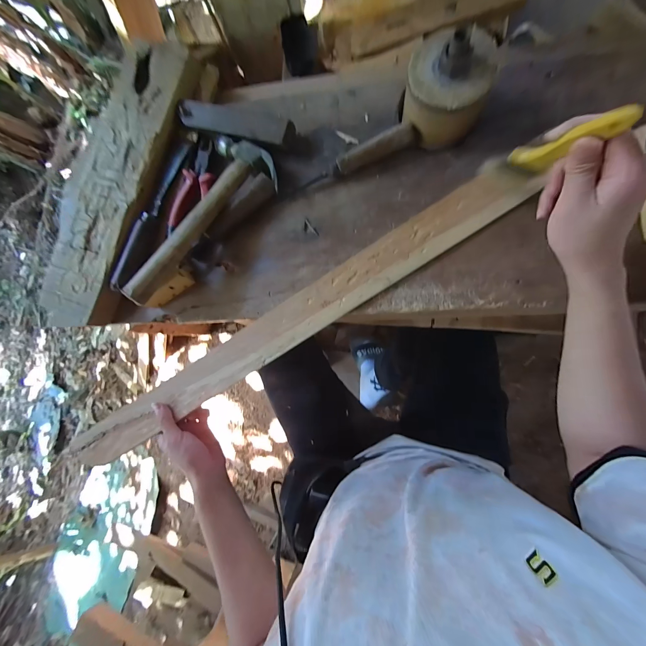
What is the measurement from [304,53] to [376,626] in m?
0.808

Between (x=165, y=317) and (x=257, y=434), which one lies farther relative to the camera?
(x=257, y=434)

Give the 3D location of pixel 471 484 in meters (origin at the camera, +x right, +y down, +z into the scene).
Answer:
(0.180, 0.195, 0.349)

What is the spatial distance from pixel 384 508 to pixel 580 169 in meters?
0.401

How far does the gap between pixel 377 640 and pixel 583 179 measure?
1.311 ft

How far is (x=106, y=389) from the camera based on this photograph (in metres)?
2.173

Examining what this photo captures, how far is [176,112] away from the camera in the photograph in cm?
45.3

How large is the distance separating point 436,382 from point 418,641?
1.906 ft

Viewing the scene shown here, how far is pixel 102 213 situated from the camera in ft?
1.497

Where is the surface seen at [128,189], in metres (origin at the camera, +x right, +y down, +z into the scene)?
(-0.302, -0.207, 0.448)

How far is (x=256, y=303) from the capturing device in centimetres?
43.9

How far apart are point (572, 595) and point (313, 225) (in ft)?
1.466

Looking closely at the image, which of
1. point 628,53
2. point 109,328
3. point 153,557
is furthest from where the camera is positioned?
point 109,328

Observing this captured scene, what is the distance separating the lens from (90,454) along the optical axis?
45.6 centimetres

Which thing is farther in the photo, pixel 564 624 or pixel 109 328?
pixel 109 328

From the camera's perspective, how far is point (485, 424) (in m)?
0.619

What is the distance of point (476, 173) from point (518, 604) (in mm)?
436

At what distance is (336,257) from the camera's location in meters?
0.420

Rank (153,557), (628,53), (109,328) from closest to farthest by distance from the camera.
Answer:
(628,53)
(153,557)
(109,328)

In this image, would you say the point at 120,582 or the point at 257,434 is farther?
the point at 120,582

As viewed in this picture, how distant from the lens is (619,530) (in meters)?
0.250

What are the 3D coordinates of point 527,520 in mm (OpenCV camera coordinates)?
(187, 180, 263)

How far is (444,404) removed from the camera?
0.702 meters
